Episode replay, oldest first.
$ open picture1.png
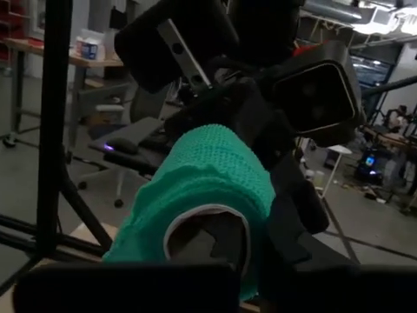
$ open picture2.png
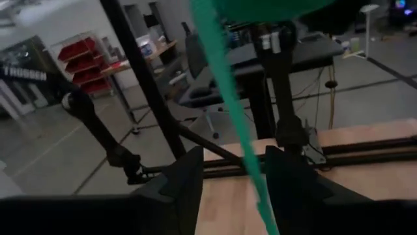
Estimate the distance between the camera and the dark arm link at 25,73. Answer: Approximately 0.46 metres.
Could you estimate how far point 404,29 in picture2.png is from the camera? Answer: About 3.35 metres from the camera.
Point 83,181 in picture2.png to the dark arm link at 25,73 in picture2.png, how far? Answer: Just about 2.37 metres.
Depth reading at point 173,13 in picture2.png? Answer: Around 4.54 metres.
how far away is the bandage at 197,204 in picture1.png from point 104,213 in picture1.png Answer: It comes to 2.17 metres.
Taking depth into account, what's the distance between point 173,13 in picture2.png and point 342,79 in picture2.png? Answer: I'd say 3.58 metres.
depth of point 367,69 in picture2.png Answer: Looks like 2.72 metres.
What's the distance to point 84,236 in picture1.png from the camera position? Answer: Estimated at 0.78 metres.
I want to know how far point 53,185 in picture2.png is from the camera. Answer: The depth is 2.54 metres.
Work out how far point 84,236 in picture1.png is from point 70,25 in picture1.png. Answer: 0.54 metres or so.
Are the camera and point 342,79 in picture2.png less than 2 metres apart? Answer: Nope
